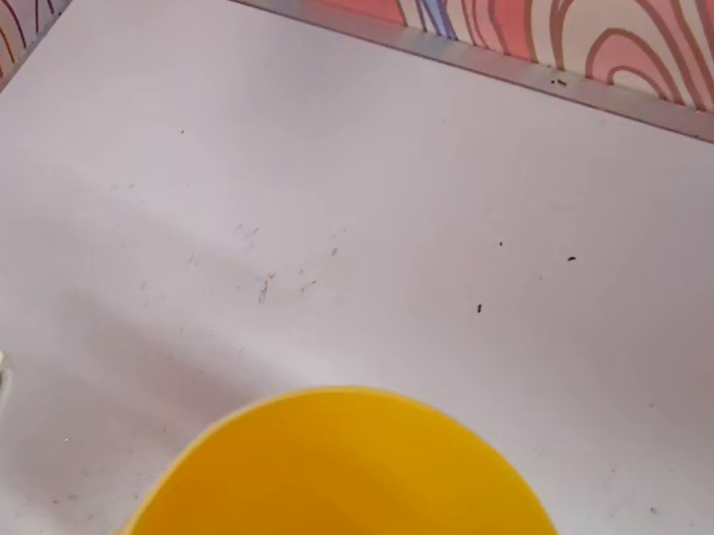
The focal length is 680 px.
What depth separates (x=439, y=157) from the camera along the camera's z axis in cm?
53.0

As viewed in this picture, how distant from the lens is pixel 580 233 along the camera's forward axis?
0.500 m

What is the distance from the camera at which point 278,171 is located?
0.526 m

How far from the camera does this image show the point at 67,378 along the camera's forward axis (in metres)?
0.439

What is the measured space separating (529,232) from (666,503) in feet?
0.550

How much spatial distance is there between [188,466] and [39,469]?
1.166 feet

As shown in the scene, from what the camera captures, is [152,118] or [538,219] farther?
[152,118]

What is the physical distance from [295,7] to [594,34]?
219 millimetres

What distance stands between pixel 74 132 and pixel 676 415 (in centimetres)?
44.9

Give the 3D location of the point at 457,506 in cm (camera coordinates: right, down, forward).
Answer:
(1.8, 4.2, 13.7)

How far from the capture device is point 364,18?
0.615 meters

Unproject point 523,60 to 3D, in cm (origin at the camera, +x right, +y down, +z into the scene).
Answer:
(10.7, -13.6, 59.4)

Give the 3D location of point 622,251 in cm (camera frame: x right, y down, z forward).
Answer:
(14.8, -0.4, 49.4)

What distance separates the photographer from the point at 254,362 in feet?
1.474

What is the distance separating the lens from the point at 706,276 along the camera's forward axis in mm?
486

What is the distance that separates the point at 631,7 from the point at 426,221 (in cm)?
17.2

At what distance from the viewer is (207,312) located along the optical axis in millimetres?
467

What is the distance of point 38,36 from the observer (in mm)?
662

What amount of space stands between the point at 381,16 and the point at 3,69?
353 mm
